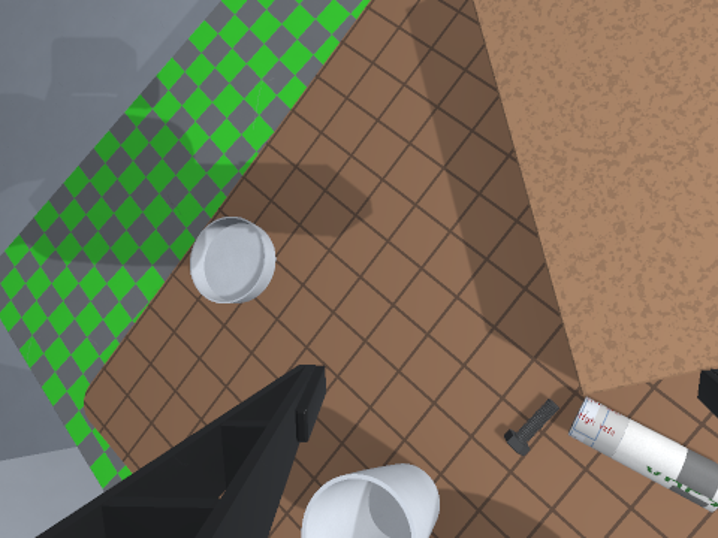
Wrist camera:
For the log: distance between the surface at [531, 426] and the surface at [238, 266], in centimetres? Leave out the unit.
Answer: 20.3
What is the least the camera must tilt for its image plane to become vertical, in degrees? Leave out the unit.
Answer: 66
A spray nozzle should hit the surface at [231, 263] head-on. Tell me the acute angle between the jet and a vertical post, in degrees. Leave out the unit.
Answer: 0
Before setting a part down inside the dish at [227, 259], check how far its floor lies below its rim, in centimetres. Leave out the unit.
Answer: 1.2
